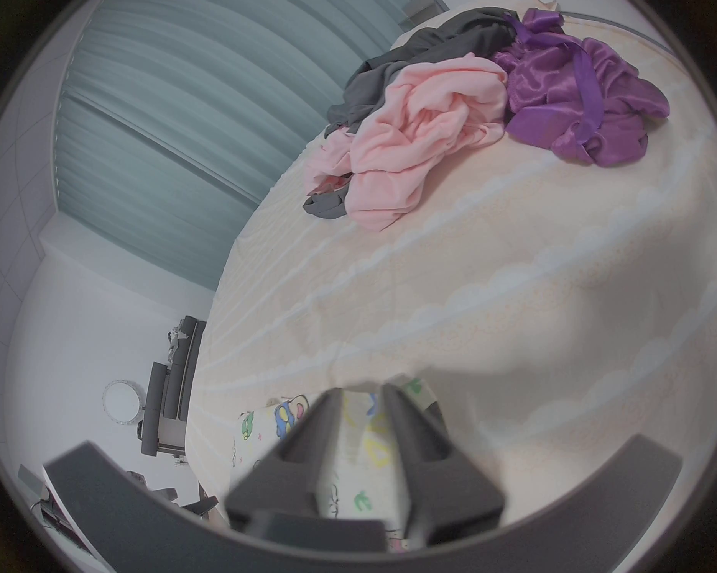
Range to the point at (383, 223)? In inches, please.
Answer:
The camera is 7.6 inches from the point at (383, 223).
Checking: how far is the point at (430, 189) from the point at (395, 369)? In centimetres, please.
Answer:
Around 16.4 centimetres.
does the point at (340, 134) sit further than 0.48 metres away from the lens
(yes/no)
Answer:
No.
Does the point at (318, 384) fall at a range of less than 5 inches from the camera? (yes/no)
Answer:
No.
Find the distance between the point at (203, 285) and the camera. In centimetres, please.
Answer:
Roughly 216.7 centimetres.
